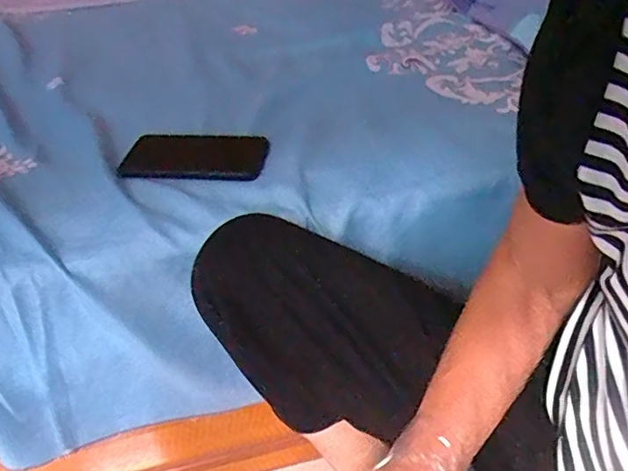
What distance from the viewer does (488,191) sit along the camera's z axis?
0.558 m

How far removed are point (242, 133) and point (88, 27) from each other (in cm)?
54.0

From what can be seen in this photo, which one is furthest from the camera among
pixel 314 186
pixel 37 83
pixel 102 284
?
pixel 37 83

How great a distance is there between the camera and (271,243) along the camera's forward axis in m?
0.496

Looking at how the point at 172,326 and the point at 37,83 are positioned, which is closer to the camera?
the point at 172,326

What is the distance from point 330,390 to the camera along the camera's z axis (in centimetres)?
49.8

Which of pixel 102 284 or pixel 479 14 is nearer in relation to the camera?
pixel 102 284

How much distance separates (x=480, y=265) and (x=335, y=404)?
19.4 cm

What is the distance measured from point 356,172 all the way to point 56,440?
1.326ft

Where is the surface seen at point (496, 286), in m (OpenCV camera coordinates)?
(0.135, 0.038, 0.411)

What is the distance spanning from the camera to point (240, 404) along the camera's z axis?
0.608 m

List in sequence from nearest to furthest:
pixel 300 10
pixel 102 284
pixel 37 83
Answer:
1. pixel 102 284
2. pixel 37 83
3. pixel 300 10

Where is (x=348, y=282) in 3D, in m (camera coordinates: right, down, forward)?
(0.032, 0.045, 0.523)

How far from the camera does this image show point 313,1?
40.97 inches

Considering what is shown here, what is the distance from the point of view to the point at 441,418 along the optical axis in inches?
14.81

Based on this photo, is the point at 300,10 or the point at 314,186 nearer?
the point at 314,186

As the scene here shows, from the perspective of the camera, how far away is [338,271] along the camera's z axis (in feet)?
1.712

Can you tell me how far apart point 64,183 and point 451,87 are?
470 mm

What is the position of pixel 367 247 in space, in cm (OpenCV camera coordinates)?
(5.2, 1.1, 53.4)

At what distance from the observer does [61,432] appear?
0.543 m

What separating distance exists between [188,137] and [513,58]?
1.407 ft

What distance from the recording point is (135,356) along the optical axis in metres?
0.543

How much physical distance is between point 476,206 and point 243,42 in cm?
55.4
